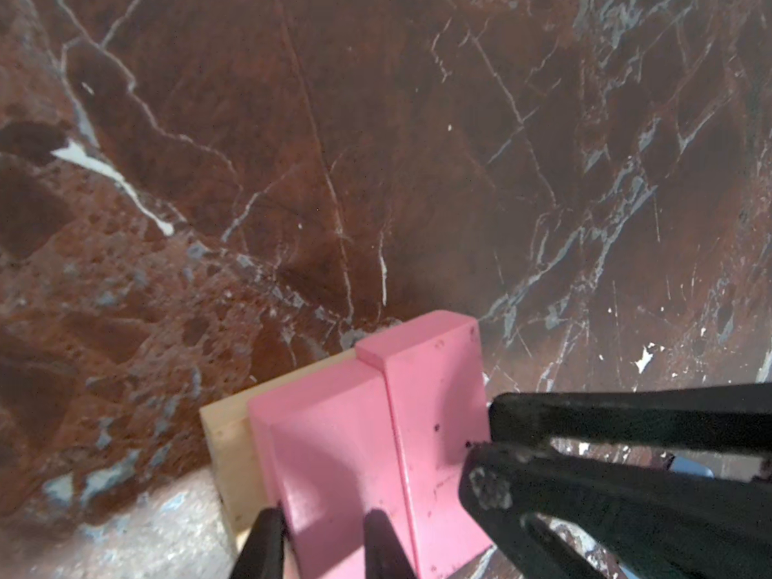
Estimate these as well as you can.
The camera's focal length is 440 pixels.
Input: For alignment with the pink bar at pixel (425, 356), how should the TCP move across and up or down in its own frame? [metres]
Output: The gripper should go 0.023 metres to the right and 0.029 metres up.
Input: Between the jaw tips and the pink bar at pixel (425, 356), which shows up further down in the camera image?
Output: In the camera image, the jaw tips appear further down.
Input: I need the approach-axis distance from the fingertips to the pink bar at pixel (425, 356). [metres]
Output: 0.023 metres more.
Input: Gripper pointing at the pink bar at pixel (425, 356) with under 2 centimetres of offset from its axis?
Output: No
